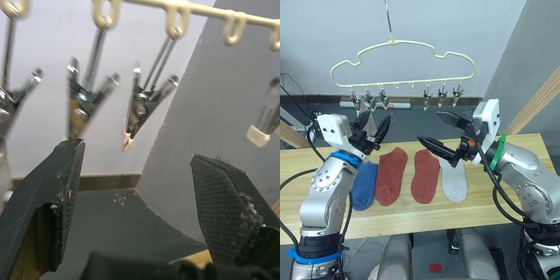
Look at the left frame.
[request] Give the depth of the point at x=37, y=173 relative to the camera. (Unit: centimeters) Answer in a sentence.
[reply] Relative to the camera, the point at x=37, y=173 sits at a depth of 6.6 centimeters.
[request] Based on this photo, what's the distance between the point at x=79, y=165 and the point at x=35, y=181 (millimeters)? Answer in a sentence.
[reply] A straight line from the point at x=79, y=165 to the point at x=35, y=181 would be 23 millimeters long.
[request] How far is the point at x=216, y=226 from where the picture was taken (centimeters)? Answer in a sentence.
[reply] Relative to the camera, the point at x=216, y=226 sits at a depth of 8.0 centimeters.
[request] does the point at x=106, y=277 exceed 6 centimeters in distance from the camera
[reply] No.
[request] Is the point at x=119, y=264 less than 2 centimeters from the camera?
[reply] No.
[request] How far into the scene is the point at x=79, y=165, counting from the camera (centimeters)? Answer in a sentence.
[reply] The range from the camera to the point at x=79, y=165 is 8.5 centimeters.
